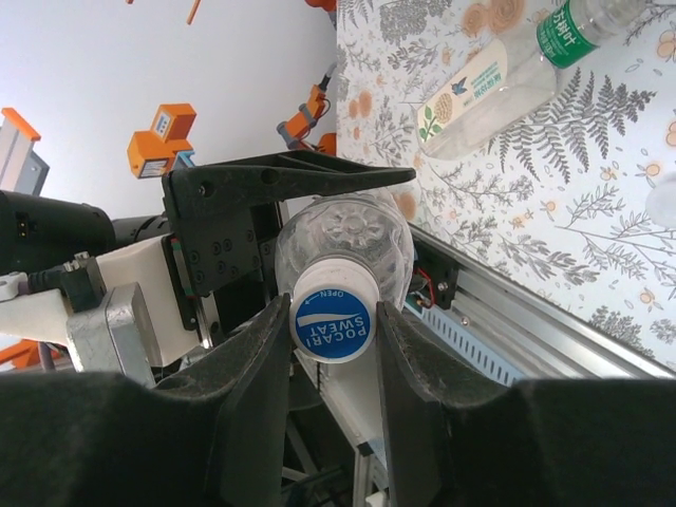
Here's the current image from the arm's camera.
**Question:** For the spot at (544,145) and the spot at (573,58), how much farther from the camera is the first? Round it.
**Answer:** 7 centimeters

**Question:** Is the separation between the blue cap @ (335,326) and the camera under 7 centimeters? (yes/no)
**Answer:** no

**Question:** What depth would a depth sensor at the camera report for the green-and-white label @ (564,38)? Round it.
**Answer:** 29 centimeters

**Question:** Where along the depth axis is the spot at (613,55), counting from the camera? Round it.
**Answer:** 31 centimeters

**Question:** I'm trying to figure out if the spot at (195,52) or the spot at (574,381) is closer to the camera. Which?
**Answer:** the spot at (574,381)

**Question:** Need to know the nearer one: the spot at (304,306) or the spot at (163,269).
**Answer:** the spot at (304,306)

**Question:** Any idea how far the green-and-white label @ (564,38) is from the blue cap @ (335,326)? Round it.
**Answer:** 29 centimeters

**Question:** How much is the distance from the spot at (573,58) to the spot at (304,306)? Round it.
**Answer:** 29 centimeters

